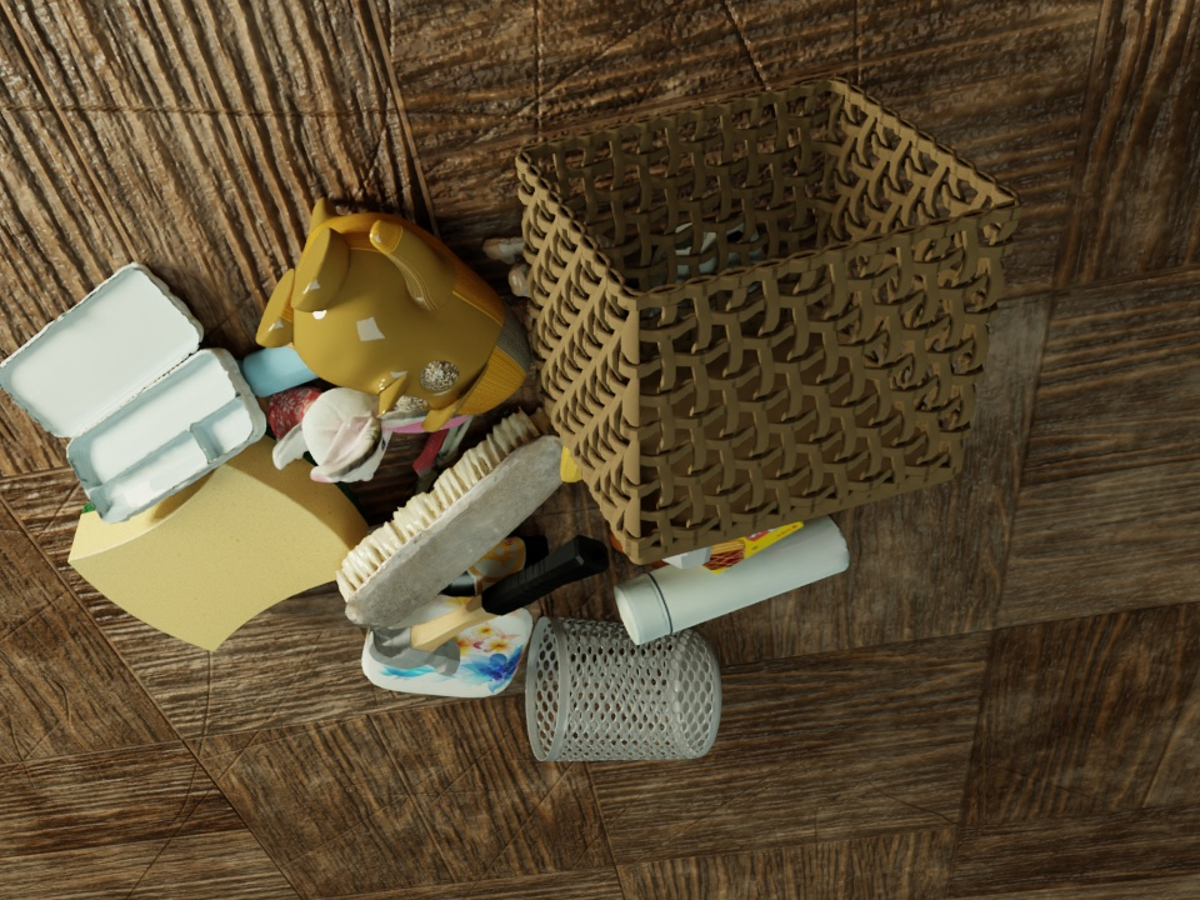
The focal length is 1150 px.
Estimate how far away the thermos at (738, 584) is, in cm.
115.8
